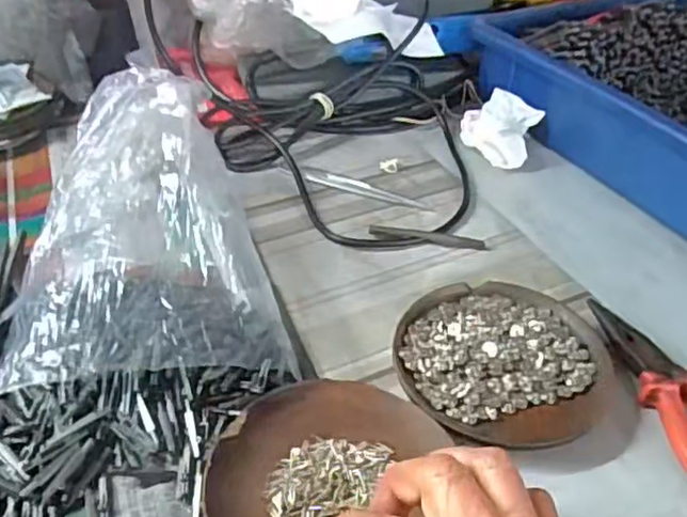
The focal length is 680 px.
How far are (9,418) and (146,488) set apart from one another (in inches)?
3.03

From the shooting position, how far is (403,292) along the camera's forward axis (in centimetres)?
42.6

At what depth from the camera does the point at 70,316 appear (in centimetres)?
35.0

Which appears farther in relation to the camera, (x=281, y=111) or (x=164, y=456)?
(x=281, y=111)

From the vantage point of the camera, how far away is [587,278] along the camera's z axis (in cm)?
44.8

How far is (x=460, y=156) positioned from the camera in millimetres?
556

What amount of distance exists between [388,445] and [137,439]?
4.76 inches

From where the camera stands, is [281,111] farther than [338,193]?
Yes

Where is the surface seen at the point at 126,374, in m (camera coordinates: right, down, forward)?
(-0.109, 0.058, 0.340)

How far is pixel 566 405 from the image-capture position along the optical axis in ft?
1.152

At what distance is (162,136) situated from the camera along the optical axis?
0.414 meters

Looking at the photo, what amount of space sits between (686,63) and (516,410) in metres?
0.401

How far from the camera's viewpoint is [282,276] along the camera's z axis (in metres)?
0.438

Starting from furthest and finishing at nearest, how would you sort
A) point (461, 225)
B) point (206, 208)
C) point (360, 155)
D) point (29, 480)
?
point (360, 155), point (461, 225), point (206, 208), point (29, 480)

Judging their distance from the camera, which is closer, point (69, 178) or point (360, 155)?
point (69, 178)

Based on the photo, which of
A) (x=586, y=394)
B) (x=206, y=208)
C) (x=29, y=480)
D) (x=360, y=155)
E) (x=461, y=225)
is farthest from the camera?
(x=360, y=155)

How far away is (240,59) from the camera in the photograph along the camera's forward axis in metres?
0.616

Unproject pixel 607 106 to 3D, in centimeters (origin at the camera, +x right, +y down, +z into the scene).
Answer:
(19.9, -11.4, 51.1)

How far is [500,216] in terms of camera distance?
0.497 meters

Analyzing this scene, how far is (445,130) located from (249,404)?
0.336m

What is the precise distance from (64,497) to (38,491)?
0.011 m

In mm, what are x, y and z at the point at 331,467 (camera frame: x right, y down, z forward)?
(-6, 97, 315)

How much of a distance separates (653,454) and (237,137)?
1.233 feet
